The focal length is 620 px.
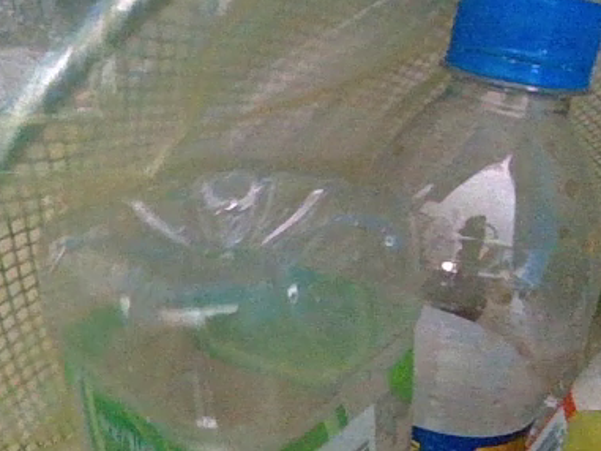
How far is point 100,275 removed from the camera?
10.3cm

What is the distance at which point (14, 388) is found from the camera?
0.354 ft

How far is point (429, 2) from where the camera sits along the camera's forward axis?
0.135 meters

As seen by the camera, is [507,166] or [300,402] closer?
[300,402]

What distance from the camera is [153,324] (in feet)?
0.321

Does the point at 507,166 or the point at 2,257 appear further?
the point at 507,166

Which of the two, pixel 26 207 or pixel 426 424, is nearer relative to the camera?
pixel 26 207

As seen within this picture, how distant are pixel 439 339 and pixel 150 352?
71 millimetres

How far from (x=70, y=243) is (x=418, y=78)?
0.093 meters

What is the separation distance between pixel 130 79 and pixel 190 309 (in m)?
0.042

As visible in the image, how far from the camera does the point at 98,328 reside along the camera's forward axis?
10.1 cm

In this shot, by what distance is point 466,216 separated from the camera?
5.38 inches

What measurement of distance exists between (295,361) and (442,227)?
0.188 ft

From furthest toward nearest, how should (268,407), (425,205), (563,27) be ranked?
(425,205), (563,27), (268,407)

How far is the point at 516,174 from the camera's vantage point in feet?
0.439

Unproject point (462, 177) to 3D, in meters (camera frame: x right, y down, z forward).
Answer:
(0.035, -0.010, 0.136)

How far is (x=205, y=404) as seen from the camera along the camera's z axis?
3.60 inches

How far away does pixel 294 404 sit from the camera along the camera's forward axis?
0.092 m

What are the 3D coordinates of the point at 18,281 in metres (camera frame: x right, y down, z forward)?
(-0.049, 0.010, 0.104)

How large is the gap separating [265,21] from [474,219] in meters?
0.061

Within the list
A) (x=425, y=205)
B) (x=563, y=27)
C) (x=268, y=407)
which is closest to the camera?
(x=268, y=407)

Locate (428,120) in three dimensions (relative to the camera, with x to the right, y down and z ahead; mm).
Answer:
(29, -24, 145)
